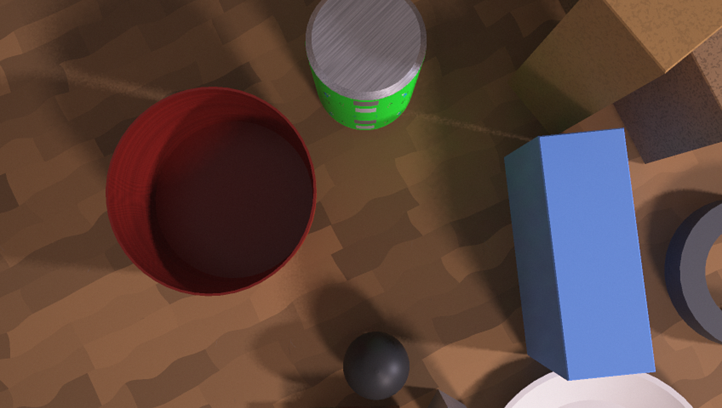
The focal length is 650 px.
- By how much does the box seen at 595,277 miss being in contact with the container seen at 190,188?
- About 14 cm
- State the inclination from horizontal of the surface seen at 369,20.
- About 0 degrees
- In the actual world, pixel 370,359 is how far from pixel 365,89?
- About 18 cm
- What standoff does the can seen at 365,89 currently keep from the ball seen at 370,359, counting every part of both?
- About 15 cm
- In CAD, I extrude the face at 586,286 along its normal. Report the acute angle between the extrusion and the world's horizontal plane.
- About 90 degrees
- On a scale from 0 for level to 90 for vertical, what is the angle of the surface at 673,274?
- About 90 degrees
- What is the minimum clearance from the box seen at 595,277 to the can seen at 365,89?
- About 8 cm
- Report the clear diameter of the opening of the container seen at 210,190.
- About 13 cm
